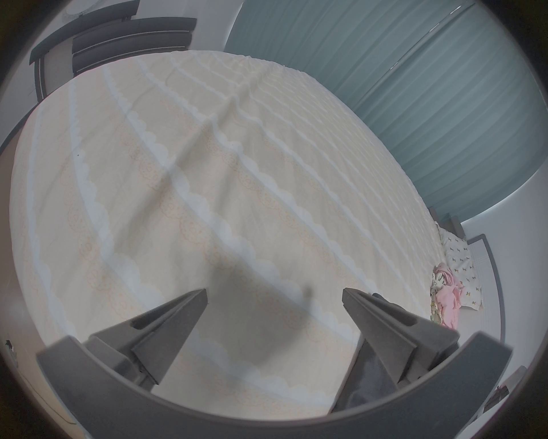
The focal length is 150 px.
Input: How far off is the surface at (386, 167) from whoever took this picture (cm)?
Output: The depth is 50.9 centimeters.
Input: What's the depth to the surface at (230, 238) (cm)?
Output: 11.9 centimeters or so.
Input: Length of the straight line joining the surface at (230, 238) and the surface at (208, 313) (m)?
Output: Around 0.060 meters.
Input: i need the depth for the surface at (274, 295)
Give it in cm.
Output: The surface at (274, 295) sits about 11.6 centimeters away.
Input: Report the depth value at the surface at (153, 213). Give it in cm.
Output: About 9.6 centimeters.
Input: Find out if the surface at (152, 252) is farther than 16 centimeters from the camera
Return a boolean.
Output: false
